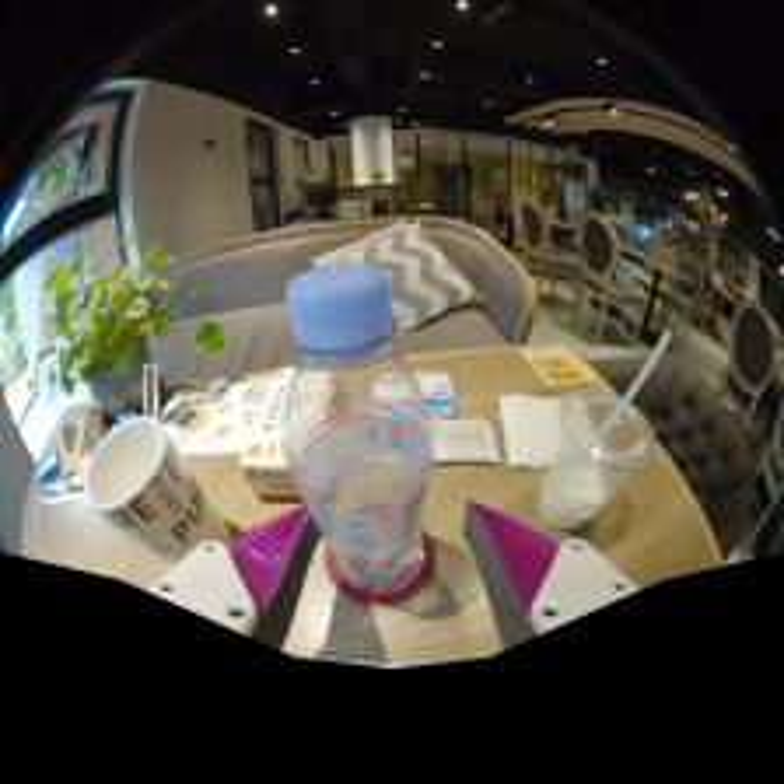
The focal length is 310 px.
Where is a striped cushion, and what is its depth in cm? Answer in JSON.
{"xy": [421, 267], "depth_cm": 102.9}
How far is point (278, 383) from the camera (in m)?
0.338
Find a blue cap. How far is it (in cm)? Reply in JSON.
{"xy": [341, 309], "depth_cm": 8.0}
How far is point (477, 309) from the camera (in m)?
1.118
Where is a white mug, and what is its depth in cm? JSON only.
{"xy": [148, 484], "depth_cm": 13.0}
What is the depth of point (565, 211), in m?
4.934
